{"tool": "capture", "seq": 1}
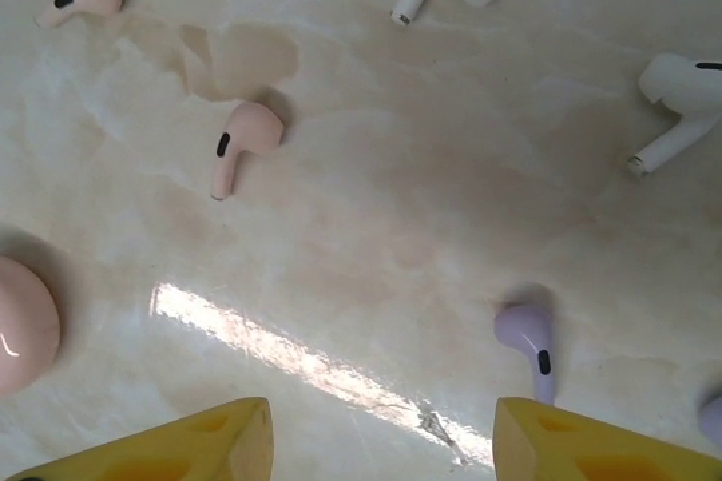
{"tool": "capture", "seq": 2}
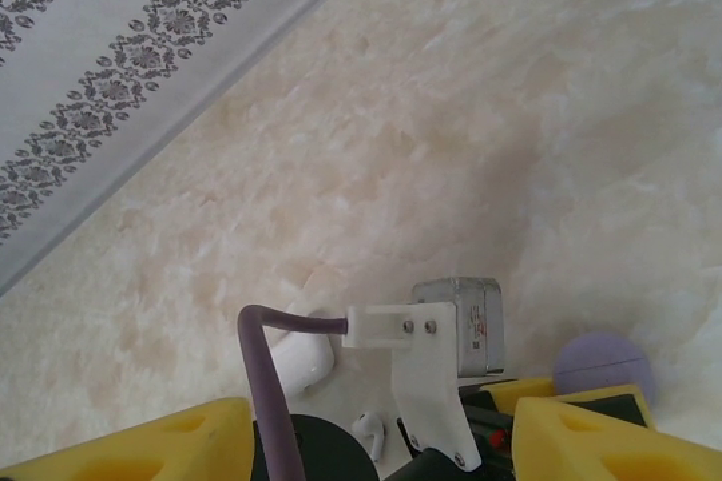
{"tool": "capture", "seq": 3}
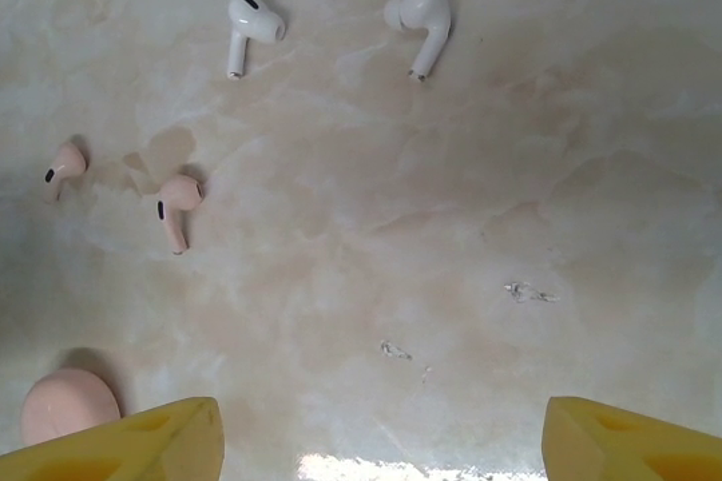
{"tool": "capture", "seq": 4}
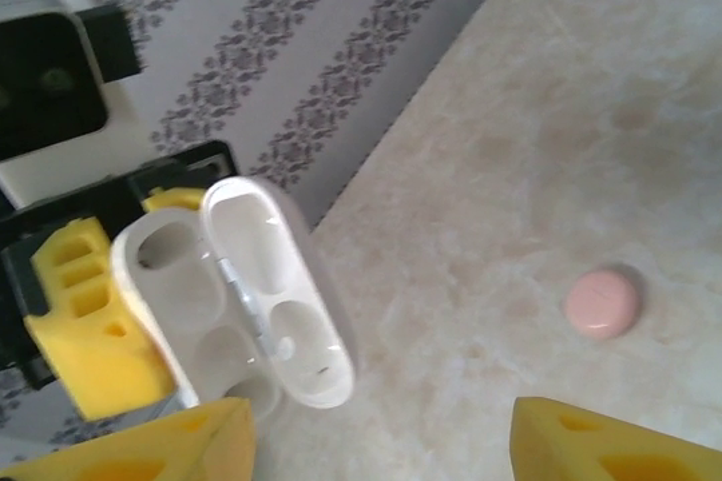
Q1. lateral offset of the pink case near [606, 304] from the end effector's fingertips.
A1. 5.9 inches right

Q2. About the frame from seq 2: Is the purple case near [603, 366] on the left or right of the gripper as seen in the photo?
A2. right

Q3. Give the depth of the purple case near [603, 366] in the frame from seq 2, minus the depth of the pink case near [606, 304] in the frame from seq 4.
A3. -3.0 inches

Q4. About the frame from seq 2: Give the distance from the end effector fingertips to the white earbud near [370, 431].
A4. 11.3 inches

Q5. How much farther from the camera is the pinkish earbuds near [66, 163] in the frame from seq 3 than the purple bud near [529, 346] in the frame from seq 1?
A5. 3.3 inches

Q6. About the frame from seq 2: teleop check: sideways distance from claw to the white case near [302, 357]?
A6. 2.3 inches left

